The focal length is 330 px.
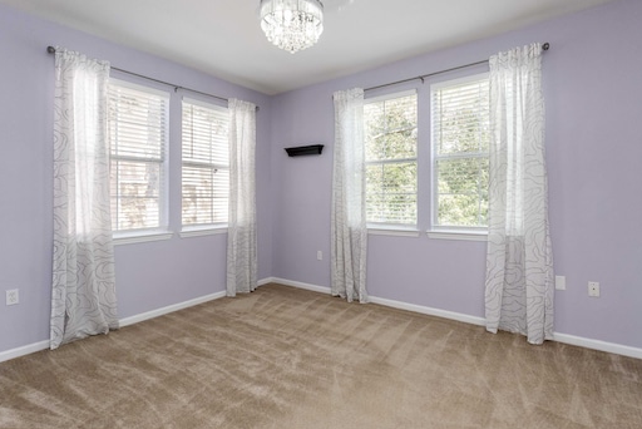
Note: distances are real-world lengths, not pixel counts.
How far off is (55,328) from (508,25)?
14.8ft

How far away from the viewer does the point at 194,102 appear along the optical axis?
378cm

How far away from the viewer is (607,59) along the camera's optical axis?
2.37 meters

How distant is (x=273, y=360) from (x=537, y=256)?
226 cm

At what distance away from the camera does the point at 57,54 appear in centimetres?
273

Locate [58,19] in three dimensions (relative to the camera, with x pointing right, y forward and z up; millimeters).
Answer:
(-2130, 2704, 1597)

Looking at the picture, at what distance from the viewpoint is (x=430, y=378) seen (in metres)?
2.24

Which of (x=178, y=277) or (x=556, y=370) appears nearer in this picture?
(x=556, y=370)

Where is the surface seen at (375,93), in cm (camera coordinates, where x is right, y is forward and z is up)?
(63, 368, 140)

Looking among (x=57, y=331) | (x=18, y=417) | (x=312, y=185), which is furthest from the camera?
(x=312, y=185)

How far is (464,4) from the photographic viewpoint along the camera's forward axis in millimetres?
2399

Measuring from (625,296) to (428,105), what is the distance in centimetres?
229

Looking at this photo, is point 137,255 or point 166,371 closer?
point 166,371

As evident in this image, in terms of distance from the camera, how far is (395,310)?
11.7ft

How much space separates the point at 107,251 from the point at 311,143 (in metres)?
2.52

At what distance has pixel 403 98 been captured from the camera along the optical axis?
3.54m

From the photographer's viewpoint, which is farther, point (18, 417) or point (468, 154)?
point (468, 154)

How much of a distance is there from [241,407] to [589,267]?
107 inches

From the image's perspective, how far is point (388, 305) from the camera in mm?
3690

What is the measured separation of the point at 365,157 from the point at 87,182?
2717mm

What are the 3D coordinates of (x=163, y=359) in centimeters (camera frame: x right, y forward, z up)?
(-117, 259, -107)

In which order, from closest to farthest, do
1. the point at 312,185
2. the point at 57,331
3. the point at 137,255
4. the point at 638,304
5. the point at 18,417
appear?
1. the point at 18,417
2. the point at 638,304
3. the point at 57,331
4. the point at 137,255
5. the point at 312,185

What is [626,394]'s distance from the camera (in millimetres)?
1948
